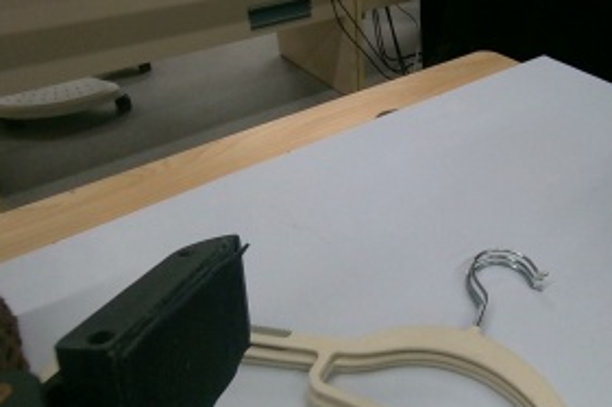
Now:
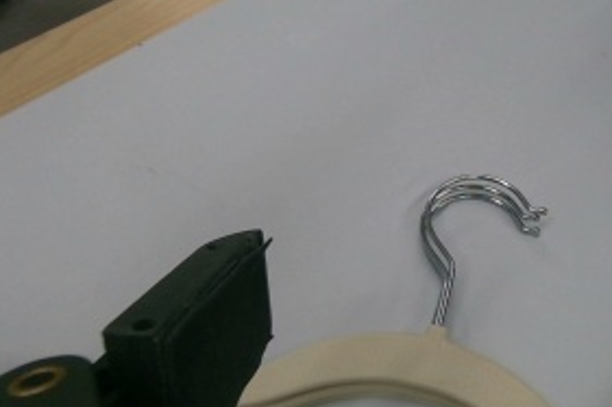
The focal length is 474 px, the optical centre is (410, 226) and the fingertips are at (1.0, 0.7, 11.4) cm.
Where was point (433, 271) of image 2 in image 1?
[472, 302]
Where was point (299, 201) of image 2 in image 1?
[388, 254]
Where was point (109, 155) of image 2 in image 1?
[268, 214]
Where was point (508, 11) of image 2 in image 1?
[534, 154]
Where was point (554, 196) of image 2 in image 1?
[558, 269]
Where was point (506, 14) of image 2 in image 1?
[532, 156]
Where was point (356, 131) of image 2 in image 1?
[427, 217]
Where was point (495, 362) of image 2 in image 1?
[510, 353]
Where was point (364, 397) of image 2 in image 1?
[424, 364]
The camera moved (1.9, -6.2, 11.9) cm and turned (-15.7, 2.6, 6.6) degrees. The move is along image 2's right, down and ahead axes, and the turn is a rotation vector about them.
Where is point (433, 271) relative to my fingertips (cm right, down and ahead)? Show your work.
Same point in image 1: (472, 302)
Lens distortion: small
Corrected for the turn = (472, 302) rotated by (15.7, -2.6, -6.6) degrees = (451, 165)
Disparity in y = 165 − 271 = -106 px
Pixels from centre = 165 − 226 = -61 px
Depth = (focal length × move down − pixels from centre × move ahead) / disparity = (474 × (-6.2) − (-61) × 11.9) / (-106) = (-2938.8 − (-725.9)) / (-106) = -2212.9 / (-106) = 20.9 cm
Right of the camera = (x − centre x) × depth / focal length = (433 − 410) × 20.9 / 474 = 1.0 cm
Down from the camera = (y − centre y) × depth / focal length = (271 − 226) × 20.9 / 474 = 2.0 cm
From the fingertips = (right, down, depth) − fingertips = (1.0, 2.0, 20.9) − (1.0, 0.7, 11.4) = (0.0, 1.3, 9.5) cm
Between the fingers? no
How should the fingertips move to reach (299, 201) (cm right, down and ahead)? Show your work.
Same point in image 1: (388, 254)
Lens distortion: small
Corrected for the turn = (388, 254) rotated by (15.7, -2.6, -6.6) degrees = (361, 126)
Disparity in y = 126 − 201 = -75 px
Pixels from centre = 126 − 226 = -100 px
Depth = (focal length × move down − pixels from centre × move ahead) / disparity = (474 × (-6.2) − (-100) × 11.9) / (-75) = (-2938.8 − (-1190)) / (-75) = -1748.8 / (-75) = 23.3 cm
Right of the camera = (x − centre x) × depth / focal length = (299 − 410) × 23.3 / 474 = -5.5 cm
Down from the camera = (y − centre y) × depth / focal length = (201 − 226) × 23.3 / 474 = -1.2 cm
From the fingertips = (right, down, depth) − fingertips = (-5.5, -1.2, 23.3) − (1.0, 0.7, 11.4) = (-6.5, -1.9, 11.9) cm
Between the fingers? no
